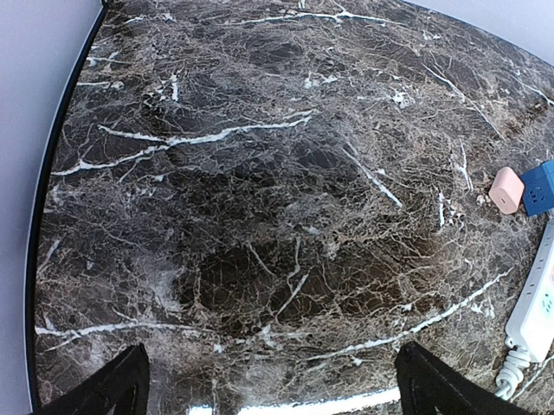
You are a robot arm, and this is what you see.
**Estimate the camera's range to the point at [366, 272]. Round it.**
26 centimetres

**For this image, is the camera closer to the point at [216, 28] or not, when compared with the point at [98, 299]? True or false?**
False

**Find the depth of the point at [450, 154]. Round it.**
31 centimetres

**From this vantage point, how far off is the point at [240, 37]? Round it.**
33 centimetres

